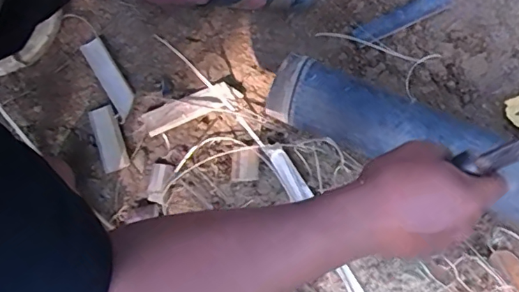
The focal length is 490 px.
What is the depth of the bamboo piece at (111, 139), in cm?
71.6
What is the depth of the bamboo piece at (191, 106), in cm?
71.9
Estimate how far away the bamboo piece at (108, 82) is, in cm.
74.3
